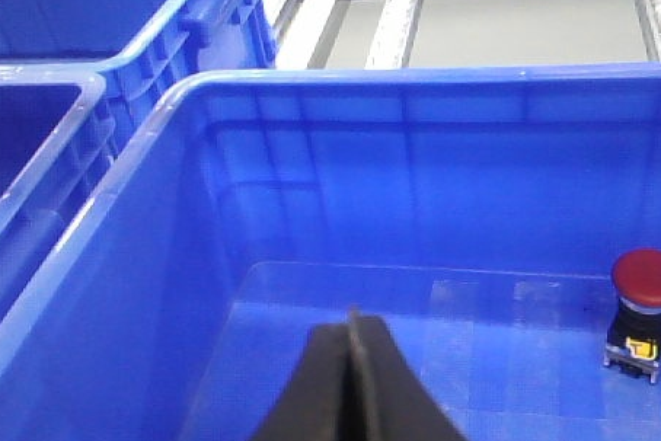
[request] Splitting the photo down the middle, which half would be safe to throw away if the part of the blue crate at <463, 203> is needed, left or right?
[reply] left
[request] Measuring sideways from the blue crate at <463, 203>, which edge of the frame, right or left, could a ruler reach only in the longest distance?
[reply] left
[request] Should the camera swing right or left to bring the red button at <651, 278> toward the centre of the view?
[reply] right
